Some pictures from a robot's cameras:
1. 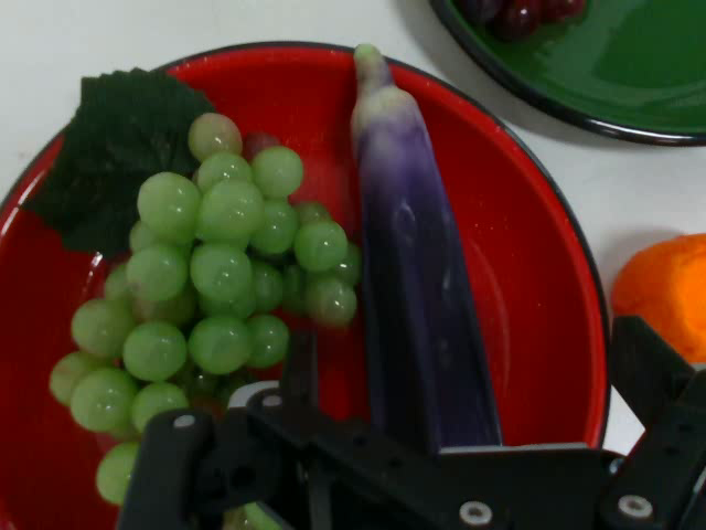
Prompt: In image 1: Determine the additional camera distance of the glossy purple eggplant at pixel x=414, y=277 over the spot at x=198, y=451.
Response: 0.121 m

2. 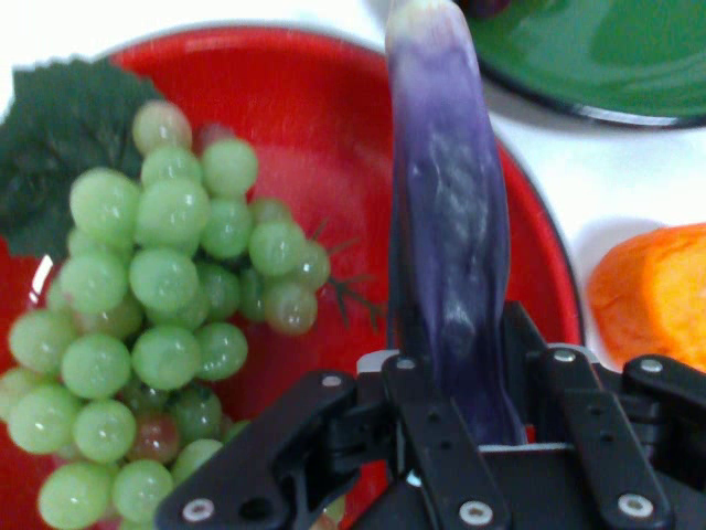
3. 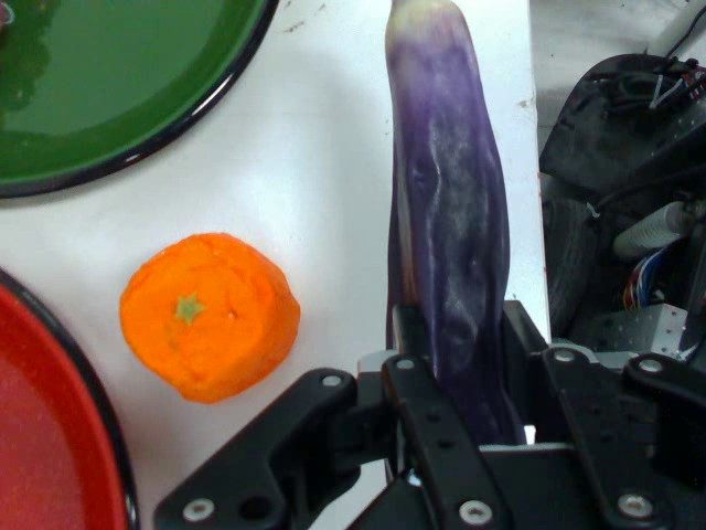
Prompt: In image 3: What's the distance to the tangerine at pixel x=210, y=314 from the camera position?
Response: 0.223 m

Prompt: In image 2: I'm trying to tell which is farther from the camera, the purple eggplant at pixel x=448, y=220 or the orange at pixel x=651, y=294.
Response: The orange

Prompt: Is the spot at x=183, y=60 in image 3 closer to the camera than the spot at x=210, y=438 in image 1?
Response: No

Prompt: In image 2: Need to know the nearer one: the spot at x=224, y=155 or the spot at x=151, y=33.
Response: The spot at x=224, y=155

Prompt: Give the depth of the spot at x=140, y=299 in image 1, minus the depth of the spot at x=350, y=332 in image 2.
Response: -0.043 m

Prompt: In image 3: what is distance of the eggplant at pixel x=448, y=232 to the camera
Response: 0.184 m

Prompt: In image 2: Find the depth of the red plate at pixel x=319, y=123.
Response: 0.269 m

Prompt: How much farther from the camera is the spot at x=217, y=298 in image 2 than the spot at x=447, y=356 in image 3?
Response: 0.054 m

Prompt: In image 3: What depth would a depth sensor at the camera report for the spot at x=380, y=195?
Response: 0.279 m

